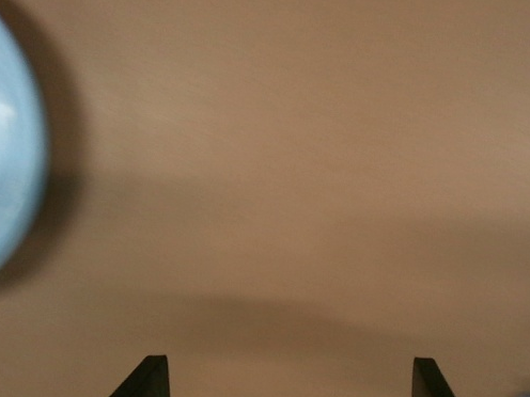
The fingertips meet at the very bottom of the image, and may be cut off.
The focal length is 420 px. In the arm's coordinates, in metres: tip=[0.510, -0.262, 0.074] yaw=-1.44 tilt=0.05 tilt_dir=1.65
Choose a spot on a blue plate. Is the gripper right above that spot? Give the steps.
Blue plate: at (8, 115)
Where the gripper would land: (306, 319)
Gap right in the image ~ -0.167 m
Gap up in the image ~ 0.122 m
Image right, in the arm's axes = (cos(yaw), sin(yaw)) = (cos(-1.44), sin(-1.44)) = (0.130, -0.991)
Image up, in the arm's axes = (-sin(yaw), cos(yaw)) = (0.991, 0.130)
Move = gap right * image right + gap up * image up = -0.167 * (0.130, -0.991) + 0.122 * (0.991, 0.130) = (0.099, 0.181) m
Target = tip + move = (0.510, -0.262) + (0.099, 0.181) = (0.609, -0.081) m
Distance to move = sqrt(0.099**2 + 0.181**2) = 0.206 m
Lined up (within 0.02 m)? 0.206 >= 0.02, so no
